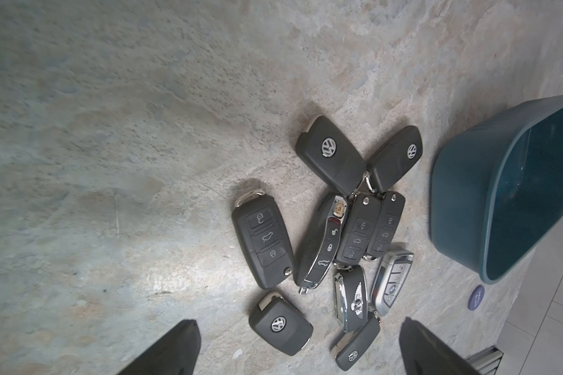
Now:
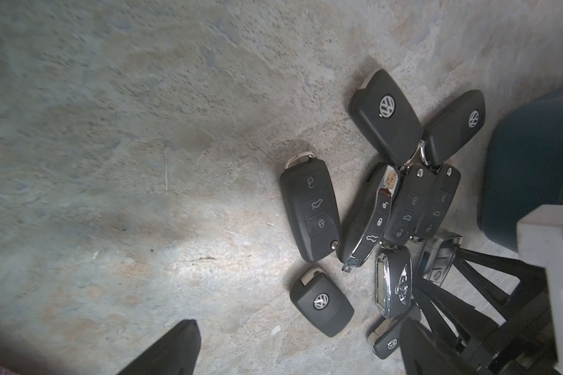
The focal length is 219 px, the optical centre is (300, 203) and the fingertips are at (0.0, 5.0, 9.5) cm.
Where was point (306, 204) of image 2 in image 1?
[257, 238]
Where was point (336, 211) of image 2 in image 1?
[288, 241]
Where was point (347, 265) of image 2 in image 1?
[303, 287]
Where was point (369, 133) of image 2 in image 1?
[315, 169]
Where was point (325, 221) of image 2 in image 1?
[277, 251]
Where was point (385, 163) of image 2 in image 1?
[334, 193]
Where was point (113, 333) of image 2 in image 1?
[65, 374]
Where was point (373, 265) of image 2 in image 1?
[331, 284]
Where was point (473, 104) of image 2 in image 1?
[410, 139]
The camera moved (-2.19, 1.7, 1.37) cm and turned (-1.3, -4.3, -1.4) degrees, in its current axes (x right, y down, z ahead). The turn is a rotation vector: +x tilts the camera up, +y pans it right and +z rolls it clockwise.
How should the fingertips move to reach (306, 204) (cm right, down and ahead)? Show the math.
Same point in image 1: (257, 238)
Lens distortion: small
With the camera's turn undone = (257, 238) rotated by (1.3, 4.3, 1.4) degrees = (273, 232)
Parallax in x = 273 - 306 = -33 px
Pixels from centre = 273 - 300 = -27 px
Depth = (focal length * move right - pixels from centre * move ahead) / parallax = (219 * (-2.19) - (-27) * 1.37) / (-33) = (-479.61 - (-36.99)) / (-33) = -442.62 / (-33) = 13.4 cm
Right of the camera = (x - centre x) * depth / focal length = (306 - 300) * 13.4 / 219 = 0.4 cm
Down from the camera = (y - centre y) * depth / focal length = (204 - 203) * 13.4 / 219 = 0.1 cm
Offset = (right, down, depth) - fingertips = (0.4, 0.1, 13.4) - (0.0, 5.0, 9.5) = (0.4, -4.9, 3.9) cm
Between the fingers? no
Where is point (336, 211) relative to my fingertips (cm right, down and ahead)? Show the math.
Same point in image 1: (288, 241)
Lens distortion: small
With the camera's turn undone = (288, 241) rotated by (1.3, 4.3, 1.4) degrees = (304, 236)
Parallax in x = 304 - 336 = -32 px
Pixels from centre = 304 - 300 = 4 px
Depth = (focal length * move right - pixels from centre * move ahead) / parallax = (219 * (-2.19) - 4 * 1.37) / (-32) = (-479.61 - 5.48) / (-32) = -485.09 / (-32) = 15.2 cm
Right of the camera = (x - centre x) * depth / focal length = (336 - 300) * 15.2 / 219 = 2.5 cm
Down from the camera = (y - centre y) * depth / focal length = (211 - 203) * 15.2 / 219 = 0.6 cm
Offset = (right, down, depth) - fingertips = (2.5, 0.6, 15.2) - (0.0, 5.0, 9.5) = (2.5, -4.4, 5.7) cm
Between the fingers? no
